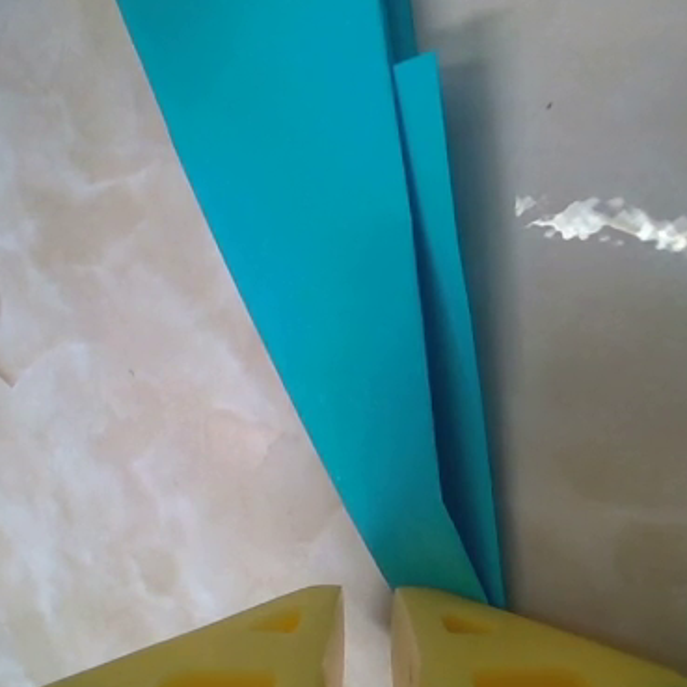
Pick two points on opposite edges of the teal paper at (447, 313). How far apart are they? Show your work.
True size ≈ 5.7 cm
Endpoints: (418, 57), (477, 570)
Size in pixels = √((477 − 418)² + (570 − 57)²) = 516 px
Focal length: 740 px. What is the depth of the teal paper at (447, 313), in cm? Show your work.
Depth = focal length × true size ÷ size in pixels = 740 × 5.7 ÷ 516 = 8.2 cm
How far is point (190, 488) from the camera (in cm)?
11.9
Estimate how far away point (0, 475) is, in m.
0.162
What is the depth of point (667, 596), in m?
0.072
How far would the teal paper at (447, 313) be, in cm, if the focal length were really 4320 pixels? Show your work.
Depth = focal length × true size ÷ size in pixels = 4320 × 5.7 ÷ 516 = 47.7 cm
